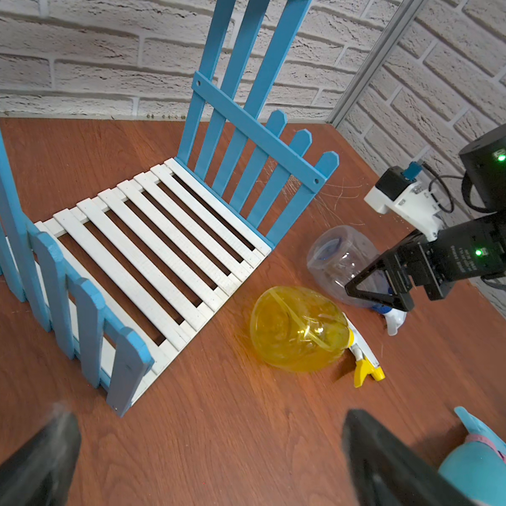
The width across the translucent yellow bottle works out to 11.0 cm.
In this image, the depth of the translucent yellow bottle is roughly 29.1 cm.
